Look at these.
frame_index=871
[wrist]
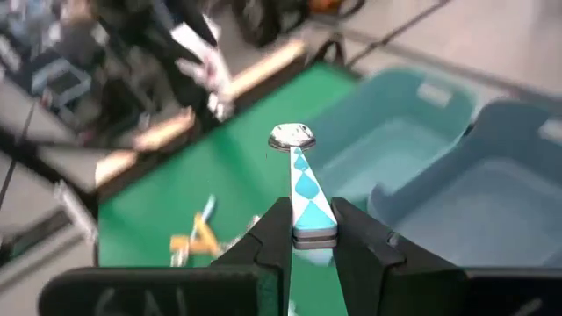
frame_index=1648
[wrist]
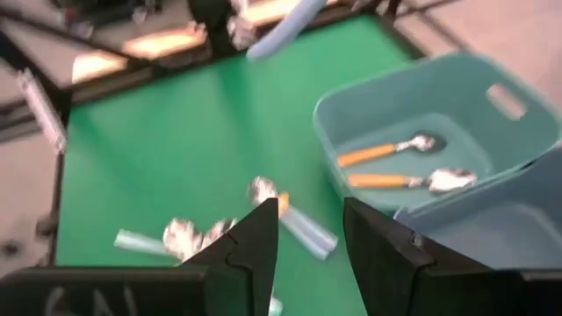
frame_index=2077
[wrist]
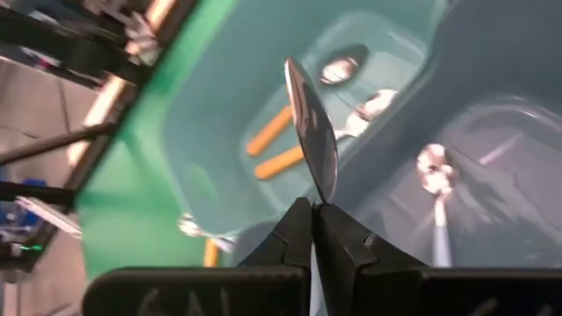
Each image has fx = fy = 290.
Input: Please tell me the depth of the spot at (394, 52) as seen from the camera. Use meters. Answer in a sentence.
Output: The z-distance from the camera to the spot at (394, 52) is 0.289 m.
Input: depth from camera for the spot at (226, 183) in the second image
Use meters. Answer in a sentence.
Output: Looking through the camera, the spot at (226, 183) in the second image is about 0.468 m away.
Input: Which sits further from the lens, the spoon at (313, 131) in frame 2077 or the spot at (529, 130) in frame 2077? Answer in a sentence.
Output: Between the spoon at (313, 131) in frame 2077 and the spot at (529, 130) in frame 2077, the one that lies farther from the camera is the spot at (529, 130) in frame 2077.
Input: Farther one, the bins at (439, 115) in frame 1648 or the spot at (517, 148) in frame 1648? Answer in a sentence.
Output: Between the bins at (439, 115) in frame 1648 and the spot at (517, 148) in frame 1648, the greater distance from the camera belongs to the bins at (439, 115) in frame 1648.
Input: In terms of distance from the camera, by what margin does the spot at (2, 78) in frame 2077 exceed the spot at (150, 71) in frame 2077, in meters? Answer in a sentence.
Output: Relative to the camera, the spot at (2, 78) in frame 2077 is deeper than the spot at (150, 71) in frame 2077 by 2.626 m.
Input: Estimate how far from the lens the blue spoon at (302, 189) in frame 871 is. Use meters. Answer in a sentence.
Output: Looking through the camera, the blue spoon at (302, 189) in frame 871 is about 0.110 m away.
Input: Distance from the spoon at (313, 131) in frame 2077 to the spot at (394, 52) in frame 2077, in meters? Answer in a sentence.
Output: Going straight from the spot at (394, 52) in frame 2077 to the spoon at (313, 131) in frame 2077 covers 0.242 m.
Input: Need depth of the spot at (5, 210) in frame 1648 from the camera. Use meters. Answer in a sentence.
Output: The camera is separated from the spot at (5, 210) in frame 1648 by 0.489 m.
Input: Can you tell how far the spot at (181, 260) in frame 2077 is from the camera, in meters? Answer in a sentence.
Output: The estimated depth of the spot at (181, 260) in frame 2077 from the camera is 0.419 m.
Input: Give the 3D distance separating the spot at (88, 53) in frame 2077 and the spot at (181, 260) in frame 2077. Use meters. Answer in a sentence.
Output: Going straight from the spot at (88, 53) in frame 2077 to the spot at (181, 260) in frame 2077 covers 0.400 m.
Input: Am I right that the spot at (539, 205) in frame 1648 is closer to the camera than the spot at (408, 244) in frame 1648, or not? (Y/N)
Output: N
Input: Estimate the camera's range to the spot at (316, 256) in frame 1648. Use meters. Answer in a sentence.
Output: Looking through the camera, the spot at (316, 256) in frame 1648 is about 0.390 m away.
